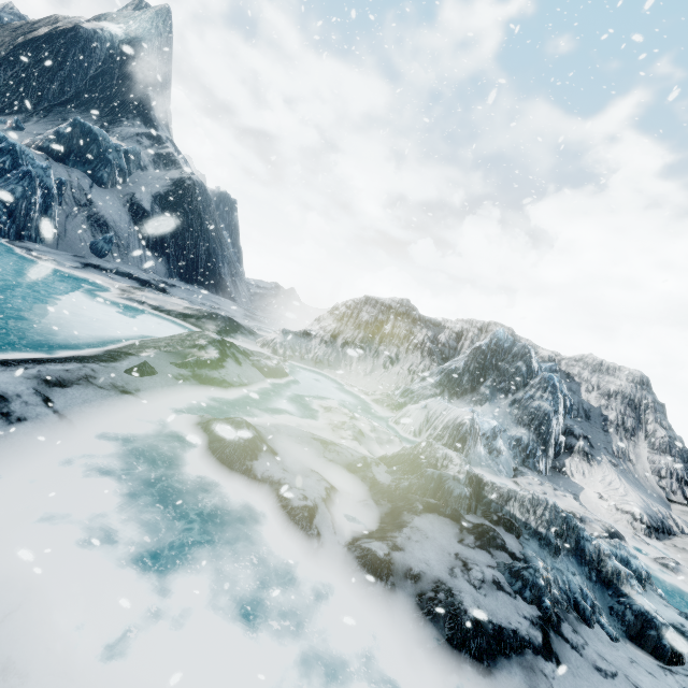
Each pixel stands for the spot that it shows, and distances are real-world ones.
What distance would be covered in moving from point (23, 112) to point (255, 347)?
40.5 m

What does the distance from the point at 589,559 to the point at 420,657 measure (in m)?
3.96

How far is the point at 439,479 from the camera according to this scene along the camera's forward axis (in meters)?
6.39

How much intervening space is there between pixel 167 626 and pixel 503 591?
12.9 feet

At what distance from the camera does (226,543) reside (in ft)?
14.3

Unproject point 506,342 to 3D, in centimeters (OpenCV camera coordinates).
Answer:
(852, -8, 1800)

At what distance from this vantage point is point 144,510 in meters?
4.37

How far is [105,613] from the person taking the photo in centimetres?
302

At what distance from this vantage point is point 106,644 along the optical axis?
110 inches

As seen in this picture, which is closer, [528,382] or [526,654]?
[526,654]

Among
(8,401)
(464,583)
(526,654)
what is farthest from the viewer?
(8,401)

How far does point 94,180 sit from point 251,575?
117ft

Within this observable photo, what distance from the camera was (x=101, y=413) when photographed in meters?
5.74

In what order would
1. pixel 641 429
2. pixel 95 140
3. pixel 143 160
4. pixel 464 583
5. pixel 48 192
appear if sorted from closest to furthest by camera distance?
pixel 464 583
pixel 641 429
pixel 48 192
pixel 95 140
pixel 143 160

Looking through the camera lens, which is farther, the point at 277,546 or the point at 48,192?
the point at 48,192

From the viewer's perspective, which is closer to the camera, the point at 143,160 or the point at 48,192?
the point at 48,192

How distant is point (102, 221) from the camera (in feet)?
87.9

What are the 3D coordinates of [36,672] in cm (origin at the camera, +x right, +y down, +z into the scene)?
(-216, 230, 241)

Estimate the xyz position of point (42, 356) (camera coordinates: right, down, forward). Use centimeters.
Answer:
(-618, 25, 705)

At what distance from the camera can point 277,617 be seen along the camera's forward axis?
3.64 metres

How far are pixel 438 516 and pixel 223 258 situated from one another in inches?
1439

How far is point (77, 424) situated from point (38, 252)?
19.8 meters

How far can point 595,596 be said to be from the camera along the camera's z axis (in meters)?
5.37
